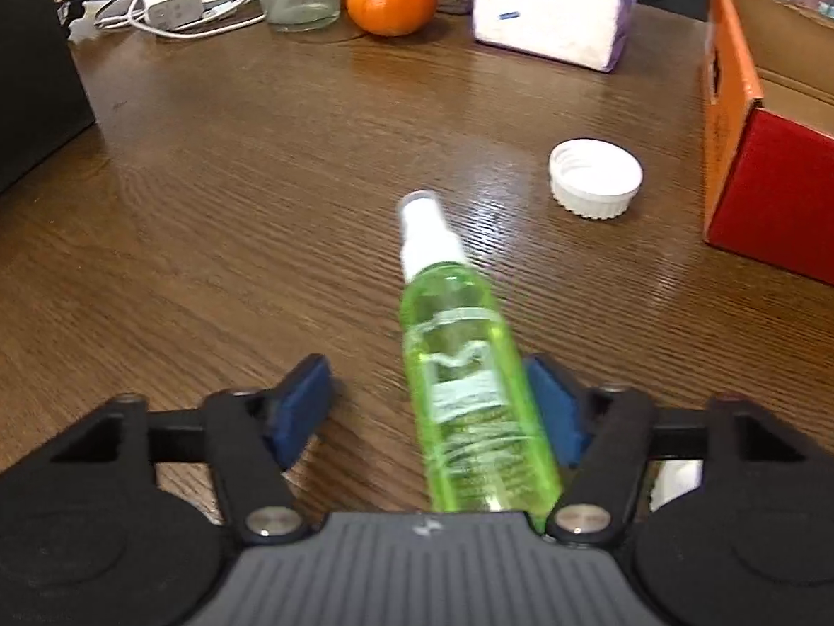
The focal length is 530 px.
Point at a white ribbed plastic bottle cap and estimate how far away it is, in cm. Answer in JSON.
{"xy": [595, 178], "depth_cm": 22.3}
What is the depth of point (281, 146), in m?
0.265
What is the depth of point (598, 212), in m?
0.220
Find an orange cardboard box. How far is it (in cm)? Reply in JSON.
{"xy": [796, 197], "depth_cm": 17.4}
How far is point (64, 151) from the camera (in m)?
0.273
